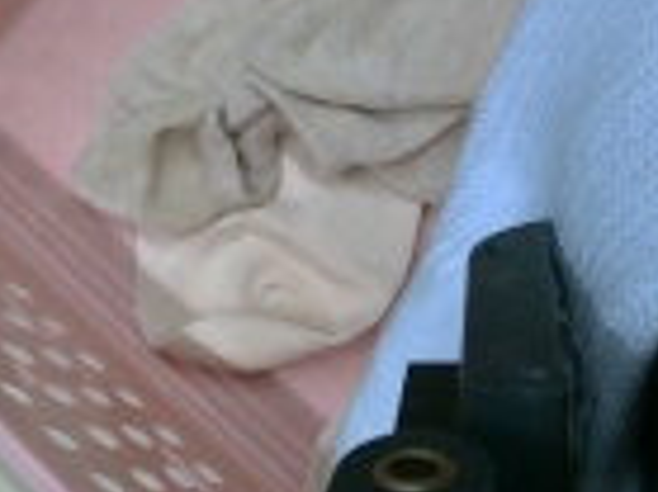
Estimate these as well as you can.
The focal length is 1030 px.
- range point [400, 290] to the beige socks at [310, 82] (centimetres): 6
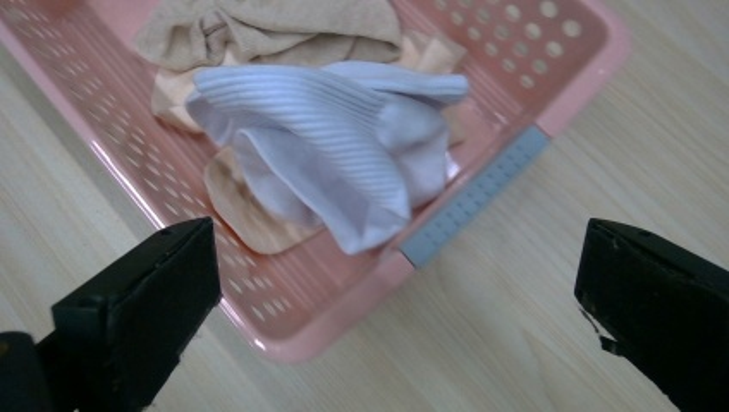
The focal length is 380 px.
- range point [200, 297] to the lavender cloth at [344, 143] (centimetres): 10
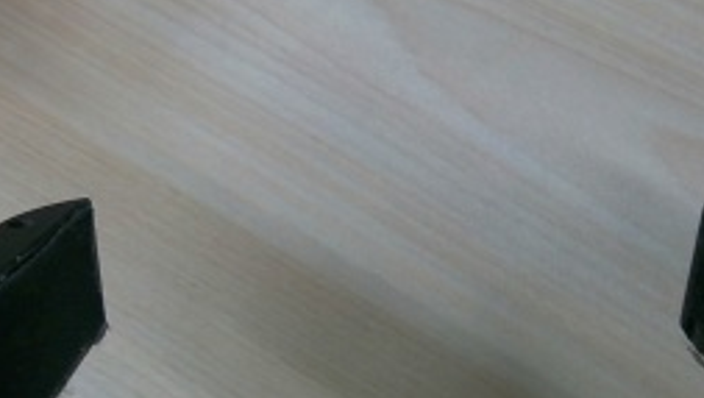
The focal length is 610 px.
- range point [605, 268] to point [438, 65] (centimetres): 6
